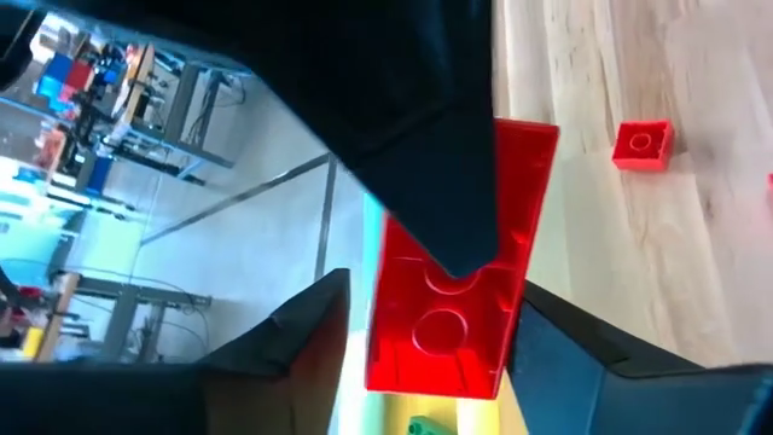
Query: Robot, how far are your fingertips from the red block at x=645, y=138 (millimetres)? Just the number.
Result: 258
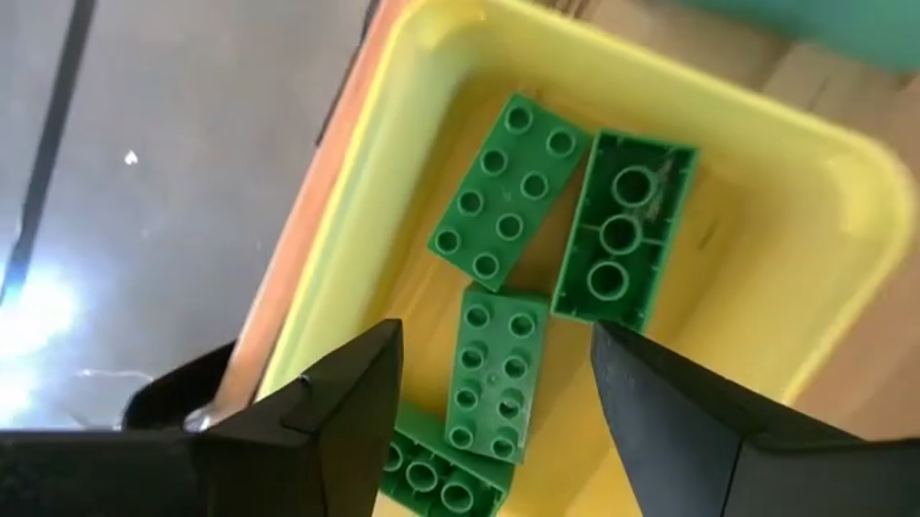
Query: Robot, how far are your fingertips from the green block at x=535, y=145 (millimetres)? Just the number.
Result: 76
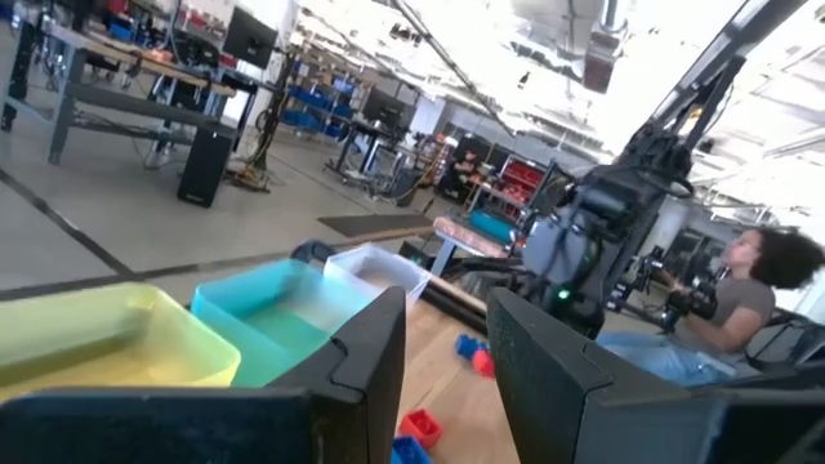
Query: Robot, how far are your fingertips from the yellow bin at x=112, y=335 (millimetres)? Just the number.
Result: 356
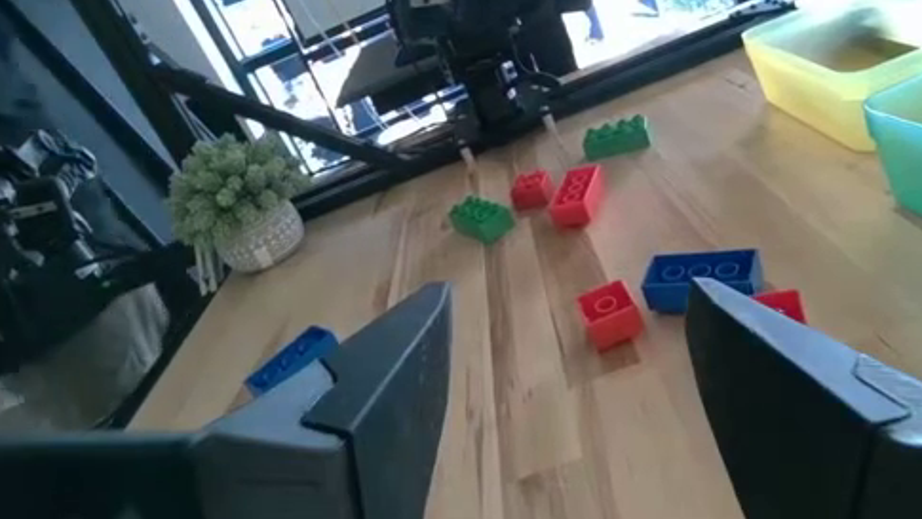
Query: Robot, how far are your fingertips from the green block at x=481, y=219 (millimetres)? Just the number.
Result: 438
